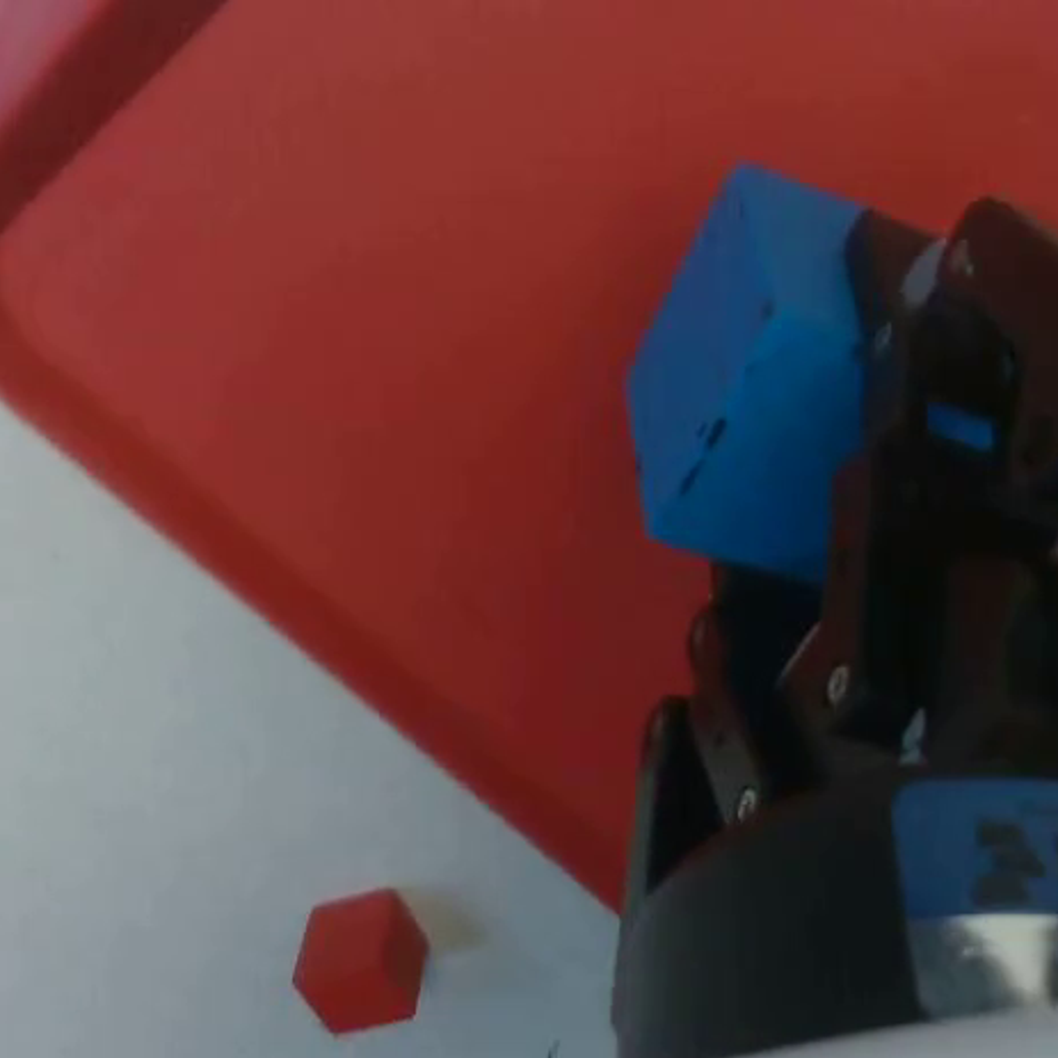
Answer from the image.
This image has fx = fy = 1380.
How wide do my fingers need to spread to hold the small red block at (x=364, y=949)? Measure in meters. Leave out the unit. 0.04
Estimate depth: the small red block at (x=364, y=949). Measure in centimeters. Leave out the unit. 42
